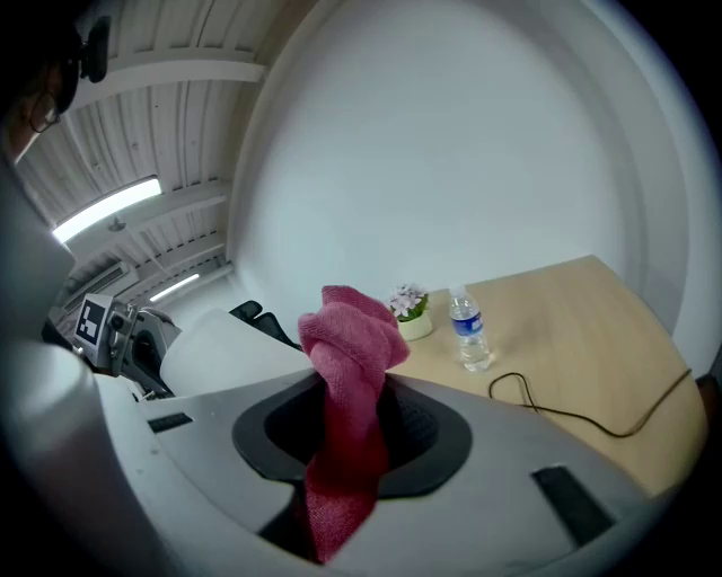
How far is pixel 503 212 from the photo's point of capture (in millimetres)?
536

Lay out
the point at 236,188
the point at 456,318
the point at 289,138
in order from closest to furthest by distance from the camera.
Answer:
the point at 456,318 → the point at 289,138 → the point at 236,188

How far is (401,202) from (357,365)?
2.919 ft

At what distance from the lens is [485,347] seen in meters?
0.332

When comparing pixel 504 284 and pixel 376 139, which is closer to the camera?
pixel 504 284

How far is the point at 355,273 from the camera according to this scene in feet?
4.025

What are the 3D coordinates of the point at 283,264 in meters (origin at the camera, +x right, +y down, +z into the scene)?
(-0.837, -0.248, 1.845)

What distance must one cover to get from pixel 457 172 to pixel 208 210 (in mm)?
3436

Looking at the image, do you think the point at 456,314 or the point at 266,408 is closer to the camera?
the point at 266,408

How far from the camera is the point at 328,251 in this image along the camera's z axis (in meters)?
1.303

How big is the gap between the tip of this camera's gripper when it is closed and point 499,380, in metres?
0.404

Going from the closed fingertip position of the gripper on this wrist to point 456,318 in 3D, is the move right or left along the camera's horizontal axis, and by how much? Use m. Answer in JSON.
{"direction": "right", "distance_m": 0.218}

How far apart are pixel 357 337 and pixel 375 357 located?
0.015 m

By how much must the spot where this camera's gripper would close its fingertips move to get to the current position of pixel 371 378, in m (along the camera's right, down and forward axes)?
(0.015, -0.004, -0.024)

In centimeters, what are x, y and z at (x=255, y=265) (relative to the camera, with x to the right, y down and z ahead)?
(-161.5, -32.8, 246.3)

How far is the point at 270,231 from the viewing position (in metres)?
1.742

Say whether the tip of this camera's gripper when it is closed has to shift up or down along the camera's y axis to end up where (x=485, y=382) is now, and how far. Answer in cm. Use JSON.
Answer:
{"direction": "down", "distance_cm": 16.9}

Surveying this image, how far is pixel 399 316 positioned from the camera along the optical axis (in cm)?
57.4

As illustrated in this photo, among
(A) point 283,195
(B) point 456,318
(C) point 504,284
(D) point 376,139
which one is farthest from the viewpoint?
(A) point 283,195

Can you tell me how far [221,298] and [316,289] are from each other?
3.564m

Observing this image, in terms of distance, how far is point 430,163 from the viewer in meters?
0.631

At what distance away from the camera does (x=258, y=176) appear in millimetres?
1465

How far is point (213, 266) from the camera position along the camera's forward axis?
3494mm

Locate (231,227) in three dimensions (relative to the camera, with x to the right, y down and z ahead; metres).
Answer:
(-2.130, -1.005, 2.423)

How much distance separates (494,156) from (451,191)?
235mm

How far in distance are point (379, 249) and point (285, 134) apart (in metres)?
1.212
